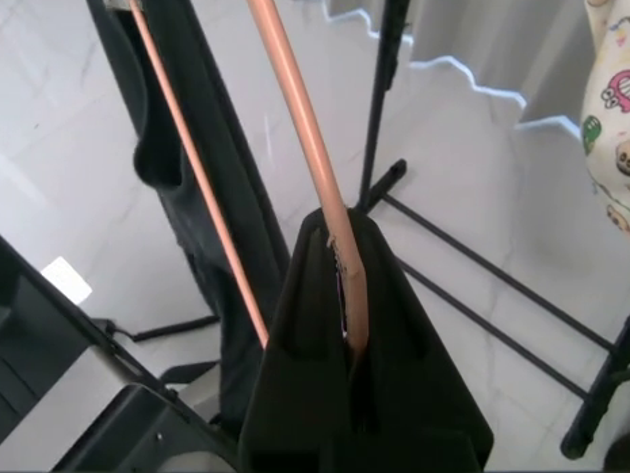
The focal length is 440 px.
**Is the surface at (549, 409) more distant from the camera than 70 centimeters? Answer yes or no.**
yes

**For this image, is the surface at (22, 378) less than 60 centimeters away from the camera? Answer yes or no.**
yes

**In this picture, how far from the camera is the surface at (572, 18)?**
114.1 centimeters, roughly.

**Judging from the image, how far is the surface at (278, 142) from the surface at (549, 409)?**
Straight line: 101.6 centimeters.

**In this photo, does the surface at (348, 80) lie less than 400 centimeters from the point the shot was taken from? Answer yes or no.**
yes

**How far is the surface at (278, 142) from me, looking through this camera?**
Around 137.0 centimeters.

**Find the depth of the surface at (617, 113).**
It's 55.2 centimeters away.

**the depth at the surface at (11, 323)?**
38.1 centimeters from the camera.

